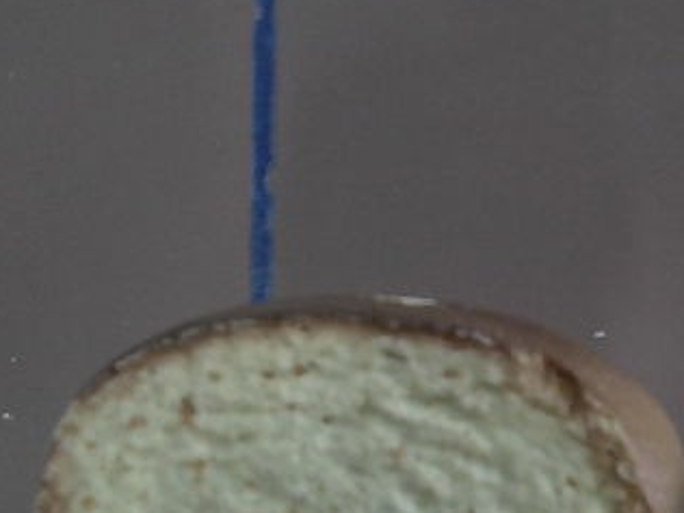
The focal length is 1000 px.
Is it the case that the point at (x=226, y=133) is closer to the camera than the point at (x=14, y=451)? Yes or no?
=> Yes.
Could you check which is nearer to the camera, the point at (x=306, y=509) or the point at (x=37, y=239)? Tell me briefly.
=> The closer one is the point at (x=306, y=509).
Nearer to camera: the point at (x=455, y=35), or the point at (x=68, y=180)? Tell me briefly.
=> Going with the point at (x=455, y=35).
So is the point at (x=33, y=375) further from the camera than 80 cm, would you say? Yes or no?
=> No.
